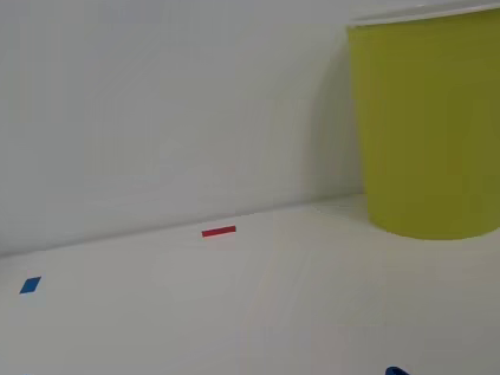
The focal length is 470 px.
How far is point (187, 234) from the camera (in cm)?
63.8
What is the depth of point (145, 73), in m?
0.567
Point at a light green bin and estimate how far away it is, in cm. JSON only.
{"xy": [429, 120], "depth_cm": 44.8}
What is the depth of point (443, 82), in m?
0.424
